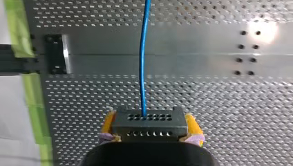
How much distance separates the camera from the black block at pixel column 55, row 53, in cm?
Approx. 51.9 centimetres.

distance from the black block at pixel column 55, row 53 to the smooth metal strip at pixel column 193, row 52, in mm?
Approx. 338 millimetres.

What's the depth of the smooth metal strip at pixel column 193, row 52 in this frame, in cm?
Approx. 48.1 centimetres.

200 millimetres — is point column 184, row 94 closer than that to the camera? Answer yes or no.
No.

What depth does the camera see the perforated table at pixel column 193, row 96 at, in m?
Approx. 0.516 metres.

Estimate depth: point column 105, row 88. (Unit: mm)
Approx. 538 millimetres.

